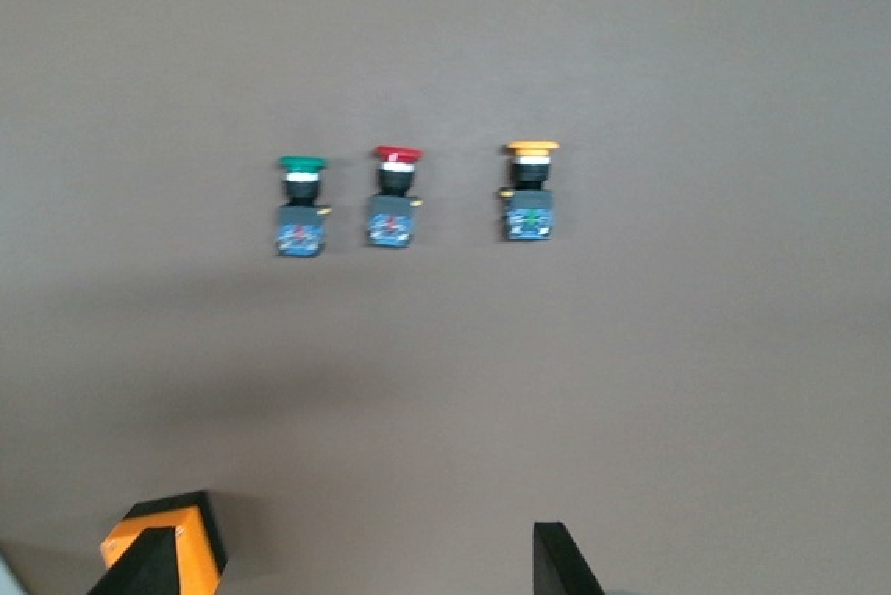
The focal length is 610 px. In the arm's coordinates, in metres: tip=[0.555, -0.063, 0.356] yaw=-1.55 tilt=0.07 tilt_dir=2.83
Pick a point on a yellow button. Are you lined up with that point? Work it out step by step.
Yellow button: pixel (529, 189)
Where the gripper would land: (388, 308)
Gap right in the picture ≈ 0.115 m
Gap up in the picture ≈ 0.099 m
Picture right, in the arm's axes = (cos(yaw), sin(yaw)) = (cos(-1.55), sin(-1.55)) = (0.021, -1.000)
Picture up, in the arm's axes = (-sin(yaw), cos(yaw)) = (1.000, 0.021)
Move = gap right × picture right + gap up × picture up = 0.115 × (0.021, -1.000) + 0.099 × (1.000, 0.021) = (0.101, -0.113) m
Target = tip + move = (0.555, -0.063) + (0.101, -0.113) = (0.656, -0.176) m
Distance to move = √(0.101² + (-0.113)²) = 0.152 m
Lined up (within 0.02 m)? 0.152 ≥ 0.02, so no
